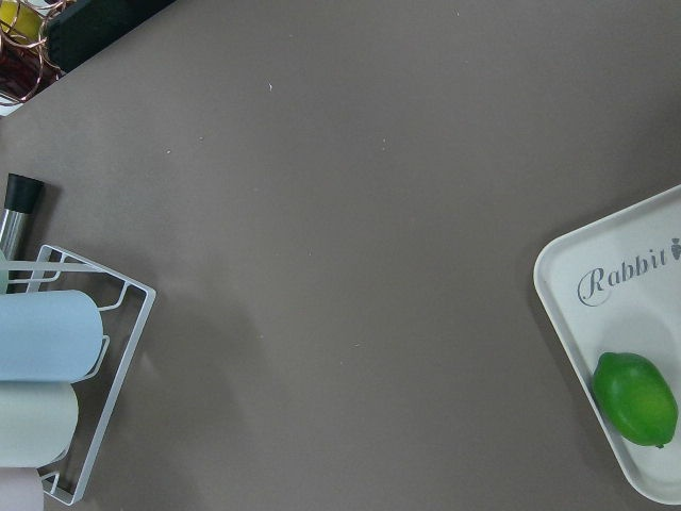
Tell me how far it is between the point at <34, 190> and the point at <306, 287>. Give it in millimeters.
299 mm
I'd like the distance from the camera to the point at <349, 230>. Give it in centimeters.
44.3 cm
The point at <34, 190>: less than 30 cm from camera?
No
